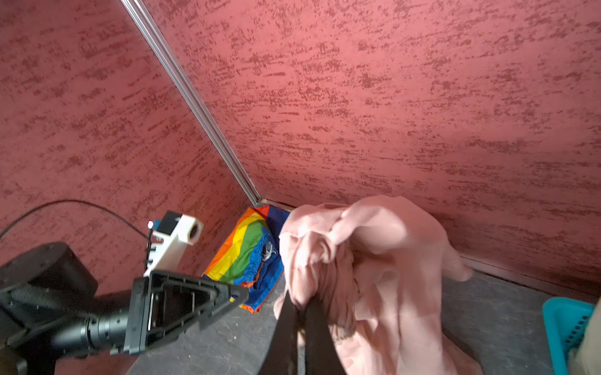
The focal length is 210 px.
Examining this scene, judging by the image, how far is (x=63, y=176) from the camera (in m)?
0.482

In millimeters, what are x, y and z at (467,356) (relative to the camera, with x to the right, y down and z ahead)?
(323, 309, 397)

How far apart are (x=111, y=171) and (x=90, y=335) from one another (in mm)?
455

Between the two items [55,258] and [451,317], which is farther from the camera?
[451,317]

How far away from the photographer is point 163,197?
66.3 centimetres

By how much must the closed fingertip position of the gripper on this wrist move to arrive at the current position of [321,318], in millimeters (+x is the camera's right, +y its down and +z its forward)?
(10, -5, -20)

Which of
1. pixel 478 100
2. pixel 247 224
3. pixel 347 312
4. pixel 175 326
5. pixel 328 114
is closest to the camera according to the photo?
pixel 347 312

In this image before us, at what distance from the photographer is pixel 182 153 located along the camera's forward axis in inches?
27.05

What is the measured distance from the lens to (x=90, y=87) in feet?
1.633

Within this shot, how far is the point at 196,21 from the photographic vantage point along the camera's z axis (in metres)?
0.470

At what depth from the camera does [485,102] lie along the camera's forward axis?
295mm

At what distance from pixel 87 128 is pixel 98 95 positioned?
8.0 cm

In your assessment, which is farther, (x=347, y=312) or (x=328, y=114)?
(x=328, y=114)

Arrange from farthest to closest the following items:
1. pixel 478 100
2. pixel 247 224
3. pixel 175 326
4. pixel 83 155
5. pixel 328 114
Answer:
1. pixel 247 224
2. pixel 83 155
3. pixel 328 114
4. pixel 478 100
5. pixel 175 326

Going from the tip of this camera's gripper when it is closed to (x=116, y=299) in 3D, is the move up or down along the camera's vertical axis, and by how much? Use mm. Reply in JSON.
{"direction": "down", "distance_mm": 77}

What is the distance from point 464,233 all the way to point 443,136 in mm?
257

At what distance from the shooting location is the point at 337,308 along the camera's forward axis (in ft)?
0.296

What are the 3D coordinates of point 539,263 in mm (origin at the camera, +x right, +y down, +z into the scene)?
(492, 154, 427)

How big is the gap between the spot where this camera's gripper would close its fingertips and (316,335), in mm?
29

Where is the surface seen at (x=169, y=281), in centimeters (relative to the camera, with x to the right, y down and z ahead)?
(-12.9, 9.4, 21.4)

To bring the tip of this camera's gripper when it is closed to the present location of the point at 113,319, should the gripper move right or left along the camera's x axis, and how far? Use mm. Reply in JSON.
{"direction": "left", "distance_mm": 197}

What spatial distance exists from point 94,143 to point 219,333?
1.854ft

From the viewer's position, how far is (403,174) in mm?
454

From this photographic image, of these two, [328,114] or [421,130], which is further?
[328,114]

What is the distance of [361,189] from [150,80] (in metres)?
0.647

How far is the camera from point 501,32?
0.796ft

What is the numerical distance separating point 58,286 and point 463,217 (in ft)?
2.097
